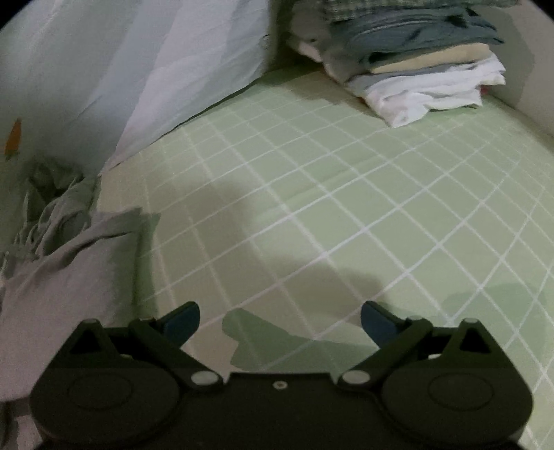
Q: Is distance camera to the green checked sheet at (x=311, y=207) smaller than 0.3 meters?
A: yes
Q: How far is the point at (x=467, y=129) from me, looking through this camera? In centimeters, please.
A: about 24.7 centimeters
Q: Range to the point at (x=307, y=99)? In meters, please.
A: about 0.333 meters
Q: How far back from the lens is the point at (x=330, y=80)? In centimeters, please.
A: about 37.1 centimeters
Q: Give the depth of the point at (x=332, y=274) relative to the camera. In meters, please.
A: about 0.174 meters
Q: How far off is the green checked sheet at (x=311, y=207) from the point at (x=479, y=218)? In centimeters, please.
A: about 15.0 centimeters
